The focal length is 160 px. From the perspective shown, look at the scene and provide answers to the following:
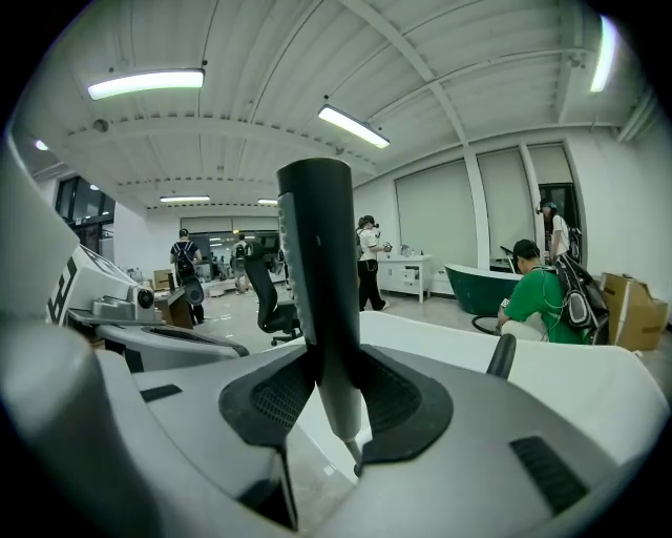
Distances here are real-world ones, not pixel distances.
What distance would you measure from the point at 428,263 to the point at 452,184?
5.165 ft

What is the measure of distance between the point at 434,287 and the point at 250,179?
4718mm

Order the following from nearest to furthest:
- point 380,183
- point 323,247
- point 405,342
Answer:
point 323,247, point 405,342, point 380,183

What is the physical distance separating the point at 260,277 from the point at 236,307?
254.2 centimetres

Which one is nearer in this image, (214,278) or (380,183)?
(380,183)

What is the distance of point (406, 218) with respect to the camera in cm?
323.4

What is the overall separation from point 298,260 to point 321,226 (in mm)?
18

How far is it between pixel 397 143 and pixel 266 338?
386.3 cm

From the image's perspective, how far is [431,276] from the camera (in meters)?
2.84

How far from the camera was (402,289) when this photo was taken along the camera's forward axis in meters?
2.82

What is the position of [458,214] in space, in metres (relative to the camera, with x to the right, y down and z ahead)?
(2.181, -0.970, 2.415)

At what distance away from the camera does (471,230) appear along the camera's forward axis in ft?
7.45

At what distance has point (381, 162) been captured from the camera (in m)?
3.09

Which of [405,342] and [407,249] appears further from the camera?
[407,249]

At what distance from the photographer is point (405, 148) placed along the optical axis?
8.315 ft

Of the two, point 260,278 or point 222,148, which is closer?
point 260,278

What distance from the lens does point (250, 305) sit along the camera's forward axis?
3294 mm

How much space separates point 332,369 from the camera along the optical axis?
0.08 m

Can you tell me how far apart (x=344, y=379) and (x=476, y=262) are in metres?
3.27

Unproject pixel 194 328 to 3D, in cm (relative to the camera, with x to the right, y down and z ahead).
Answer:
(-237.6, 99.7, 199.5)

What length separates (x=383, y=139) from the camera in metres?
1.90

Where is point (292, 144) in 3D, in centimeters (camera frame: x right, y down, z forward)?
(-70.8, -189.5, 202.2)

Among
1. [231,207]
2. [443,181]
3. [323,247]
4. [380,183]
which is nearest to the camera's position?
[323,247]
